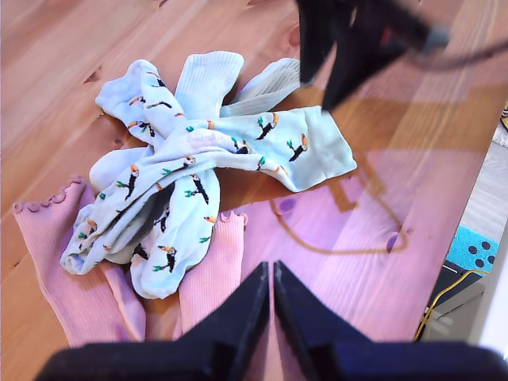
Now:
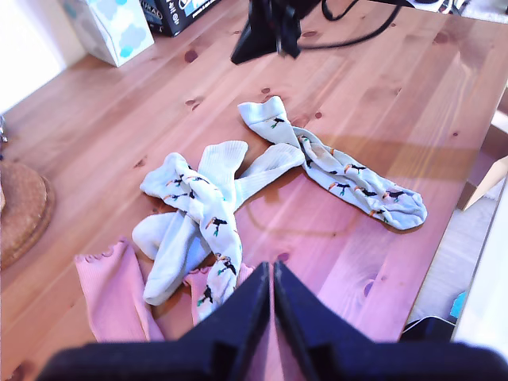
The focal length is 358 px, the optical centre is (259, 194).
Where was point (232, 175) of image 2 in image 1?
[220, 99]
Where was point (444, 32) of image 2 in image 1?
out of view
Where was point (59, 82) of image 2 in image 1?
out of view
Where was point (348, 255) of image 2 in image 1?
[367, 203]
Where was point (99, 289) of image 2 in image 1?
[50, 246]
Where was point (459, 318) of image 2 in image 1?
[499, 279]
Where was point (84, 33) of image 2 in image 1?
out of view
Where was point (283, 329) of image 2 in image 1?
on the gripper
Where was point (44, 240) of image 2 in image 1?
out of view
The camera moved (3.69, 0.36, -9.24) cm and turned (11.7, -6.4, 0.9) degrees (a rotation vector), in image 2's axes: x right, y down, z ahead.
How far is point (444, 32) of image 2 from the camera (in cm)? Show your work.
In image 1: out of view, so can't triangulate
Depth ≈ 63.4 cm
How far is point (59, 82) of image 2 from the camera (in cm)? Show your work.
In image 1: out of view, so can't triangulate
Depth ≈ 69.4 cm
